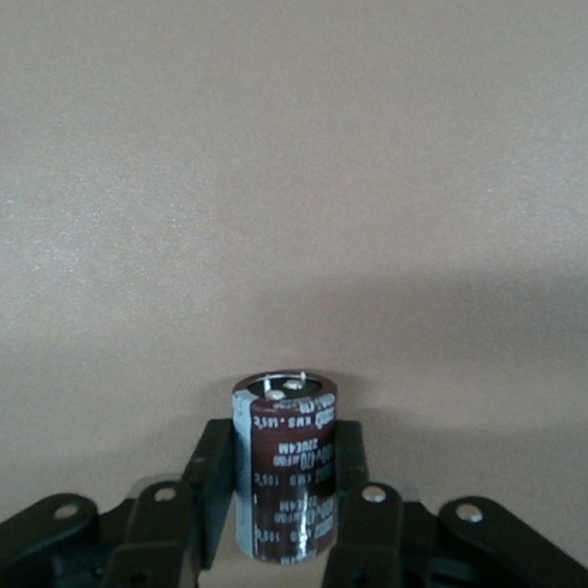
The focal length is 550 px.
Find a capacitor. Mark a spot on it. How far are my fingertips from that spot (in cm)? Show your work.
Where the fingertips would meet: at (282, 472), depth ~ 16.4 cm
Capacitor: at (284, 436), depth ~ 14.5 cm
Forward = object depth - fingertip depth = 14.5 - 16.4 = -1.9 cm
Right of the fingertips ~ 0.2 cm
Down from the fingertips ~ -1.7 cm
Distance = sqrt(forward**2 + right**2 + down**2) = sqrt((-1.9)**2 + 0.2**2 + (-1.7)**2) = 2.6 cm
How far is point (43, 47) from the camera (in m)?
0.181
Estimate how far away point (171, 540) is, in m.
0.097
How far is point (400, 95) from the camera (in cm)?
18.0
